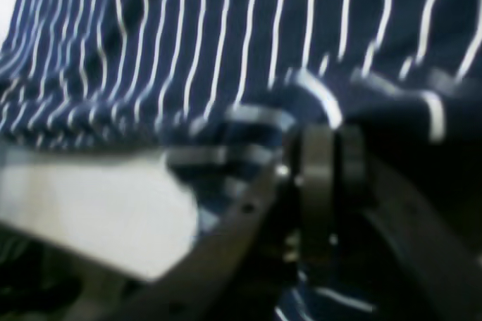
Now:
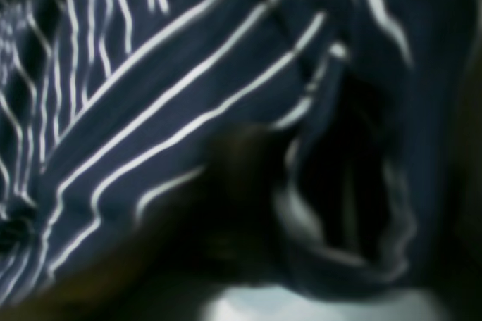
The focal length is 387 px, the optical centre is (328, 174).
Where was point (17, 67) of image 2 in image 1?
out of view
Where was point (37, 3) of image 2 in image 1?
out of view
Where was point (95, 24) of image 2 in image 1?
out of view
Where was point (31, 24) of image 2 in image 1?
out of view
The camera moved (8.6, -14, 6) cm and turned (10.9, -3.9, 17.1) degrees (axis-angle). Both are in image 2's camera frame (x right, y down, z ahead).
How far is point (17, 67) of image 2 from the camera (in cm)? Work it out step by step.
Same point in image 1: out of view, so can't triangulate
Depth by eye ≈ 32.0 cm
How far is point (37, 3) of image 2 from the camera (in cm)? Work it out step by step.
Same point in image 1: out of view, so can't triangulate
Depth by eye ≈ 30.5 cm
